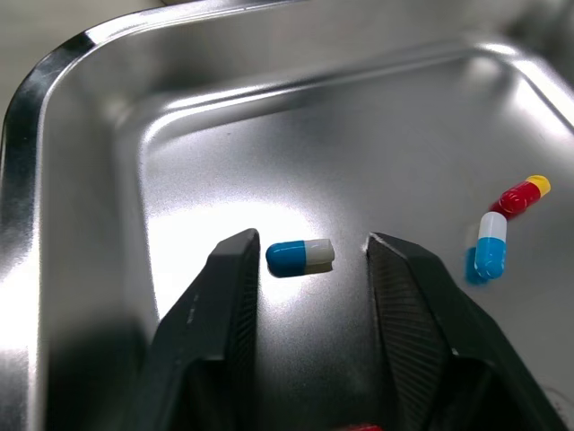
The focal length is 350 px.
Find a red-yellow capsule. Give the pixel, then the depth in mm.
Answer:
(523, 193), 106 mm

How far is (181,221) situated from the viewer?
105mm

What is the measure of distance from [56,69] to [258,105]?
6.3 cm

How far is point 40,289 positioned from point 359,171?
9.3 centimetres

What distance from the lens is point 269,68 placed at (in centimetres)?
12.8

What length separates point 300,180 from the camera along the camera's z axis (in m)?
0.115

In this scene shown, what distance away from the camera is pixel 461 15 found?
136mm

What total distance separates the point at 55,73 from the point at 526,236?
149mm

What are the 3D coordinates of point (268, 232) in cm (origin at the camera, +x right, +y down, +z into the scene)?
(-0.6, 0.5, 10.6)

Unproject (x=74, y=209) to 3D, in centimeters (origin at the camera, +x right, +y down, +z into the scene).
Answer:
(-5.5, -0.2, 9.0)

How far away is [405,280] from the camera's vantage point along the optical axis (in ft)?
0.239

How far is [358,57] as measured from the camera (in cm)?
13.6

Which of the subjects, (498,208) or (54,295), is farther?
(498,208)

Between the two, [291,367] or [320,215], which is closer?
[291,367]

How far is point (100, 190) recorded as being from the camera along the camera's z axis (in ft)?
0.331

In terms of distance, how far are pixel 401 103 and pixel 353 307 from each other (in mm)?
81

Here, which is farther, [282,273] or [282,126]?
[282,126]

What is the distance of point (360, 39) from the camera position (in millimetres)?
131
